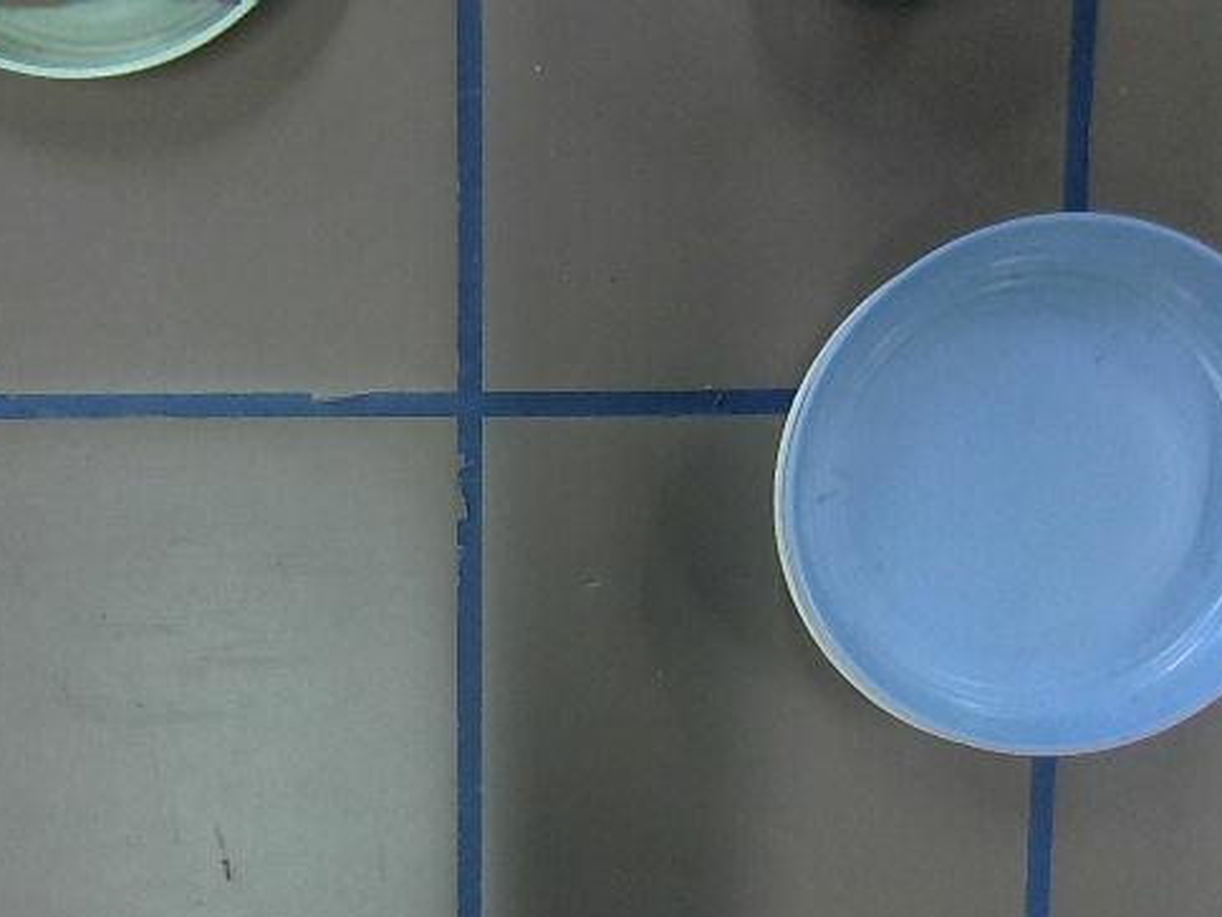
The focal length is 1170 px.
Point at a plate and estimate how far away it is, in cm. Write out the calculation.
Location: (1018, 466)
Endpoints: (1016, 221), (1016, 751)
Span in pixels = 751 - 221 = 530 px
Physical span: about 20.5 cm
Distance from the camera = focal length * physical span / span in pixels = 1170 * 20.5 / 530 = 45.3 cm
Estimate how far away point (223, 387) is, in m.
0.48
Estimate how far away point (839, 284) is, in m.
0.47
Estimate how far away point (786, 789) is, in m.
0.49
